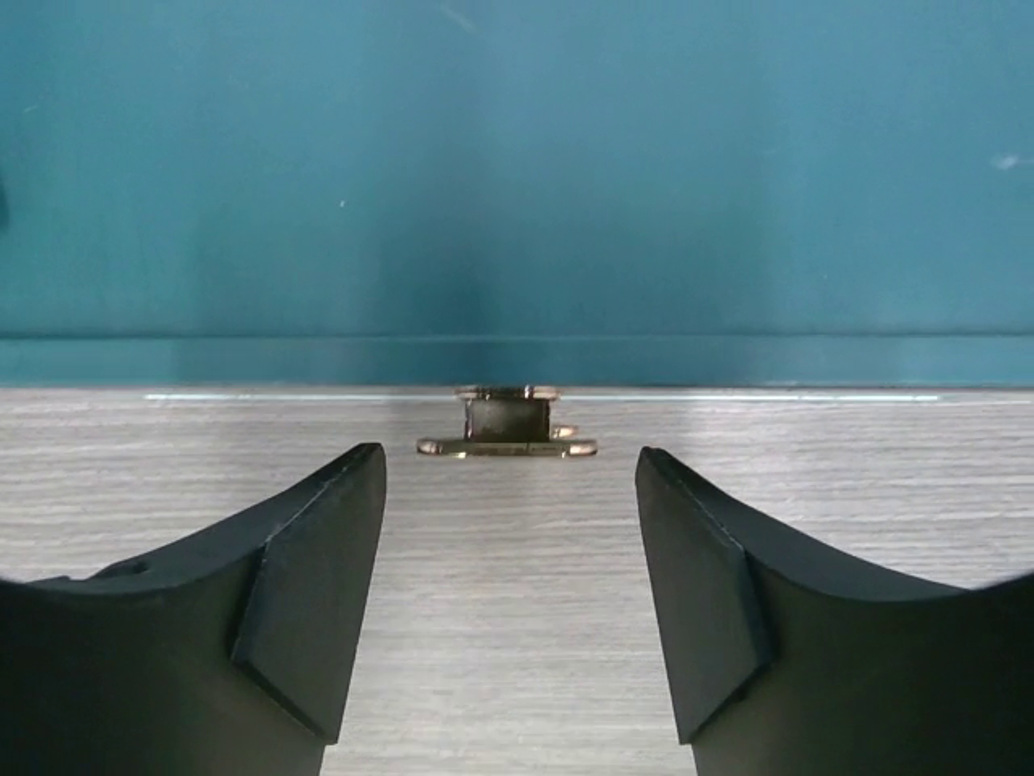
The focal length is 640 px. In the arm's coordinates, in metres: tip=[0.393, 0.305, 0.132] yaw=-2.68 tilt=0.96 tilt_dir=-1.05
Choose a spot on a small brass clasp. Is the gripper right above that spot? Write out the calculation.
Small brass clasp: at (509, 424)
Spot straight below the gripper: (507, 463)
Error right in the picture ≈ 0.003 m
Error up in the picture ≈ 0.009 m
Picture right, in the arm's axes = (cos(yaw), sin(yaw)) = (cos(-2.68), sin(-2.68)) = (-0.895, -0.445)
Picture up, in the arm's axes = (-sin(yaw), cos(yaw)) = (0.445, -0.895)
Move = error right × picture right + error up × picture up = 0.003 × (-0.895, -0.445) + 0.009 × (0.445, -0.895) = (0.001, -0.009) m
Goal = tip + move = (0.393, 0.305) + (0.001, -0.009) = (0.394, 0.296) m
Length of the move = √(0.001² + (-0.009)²) = 0.009 m
Lined up (within 0.02 m)? 0.009 < 0.02, so yes
